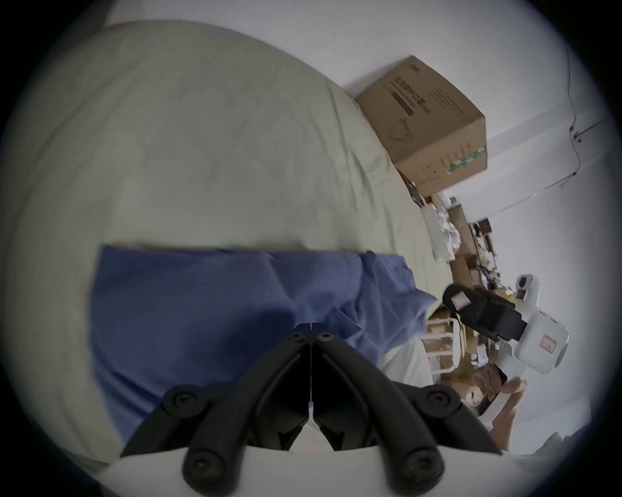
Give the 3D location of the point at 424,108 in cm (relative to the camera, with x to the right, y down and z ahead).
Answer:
(51.2, -63.8, 57.0)

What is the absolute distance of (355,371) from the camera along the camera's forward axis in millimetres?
60

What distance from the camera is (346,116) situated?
51.6 centimetres

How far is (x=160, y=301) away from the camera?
0.090 m

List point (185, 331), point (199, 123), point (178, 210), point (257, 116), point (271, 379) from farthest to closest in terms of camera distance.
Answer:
point (257, 116)
point (199, 123)
point (178, 210)
point (185, 331)
point (271, 379)

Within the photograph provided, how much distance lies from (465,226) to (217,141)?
1.909 meters

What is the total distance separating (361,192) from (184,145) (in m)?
0.309

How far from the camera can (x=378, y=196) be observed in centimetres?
40.3

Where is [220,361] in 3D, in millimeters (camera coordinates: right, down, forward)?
(-64, 80, 105)

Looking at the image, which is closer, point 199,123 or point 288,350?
point 288,350

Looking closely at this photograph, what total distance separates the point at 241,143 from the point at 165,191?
0.113 meters

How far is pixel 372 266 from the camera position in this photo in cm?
24.2

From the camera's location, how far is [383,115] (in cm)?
73.2

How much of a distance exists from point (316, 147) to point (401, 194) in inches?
16.44

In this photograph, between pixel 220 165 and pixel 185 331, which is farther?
pixel 220 165

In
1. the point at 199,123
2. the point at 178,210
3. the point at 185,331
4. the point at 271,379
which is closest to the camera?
the point at 271,379

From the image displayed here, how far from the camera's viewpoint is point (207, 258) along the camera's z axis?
12.2 cm

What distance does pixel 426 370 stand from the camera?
0.962ft

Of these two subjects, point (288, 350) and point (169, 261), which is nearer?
point (288, 350)

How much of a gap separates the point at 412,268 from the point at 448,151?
630 mm

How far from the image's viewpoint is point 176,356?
86mm

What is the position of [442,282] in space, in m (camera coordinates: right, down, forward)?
(0.556, 0.143, 0.648)

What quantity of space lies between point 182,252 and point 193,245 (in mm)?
12
